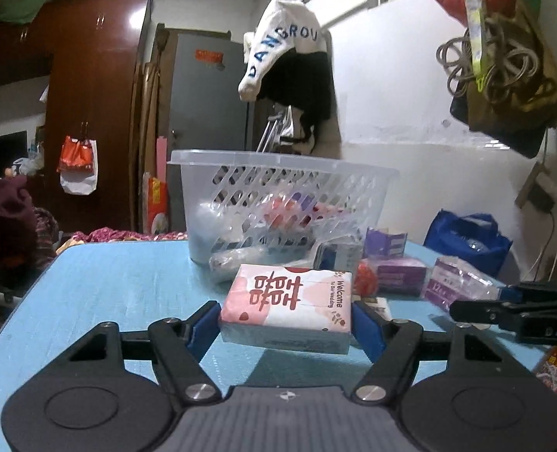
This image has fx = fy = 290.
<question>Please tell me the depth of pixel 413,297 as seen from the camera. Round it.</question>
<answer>29 cm</answer>
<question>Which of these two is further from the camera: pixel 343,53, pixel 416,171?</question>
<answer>pixel 343,53</answer>
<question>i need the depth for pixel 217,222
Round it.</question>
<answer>31 cm</answer>
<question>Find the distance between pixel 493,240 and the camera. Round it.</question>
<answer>64 cm</answer>
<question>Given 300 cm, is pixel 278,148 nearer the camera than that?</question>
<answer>yes</answer>
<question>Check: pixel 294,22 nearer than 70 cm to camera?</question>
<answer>no</answer>
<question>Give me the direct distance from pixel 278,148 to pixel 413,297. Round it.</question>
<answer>168 cm</answer>
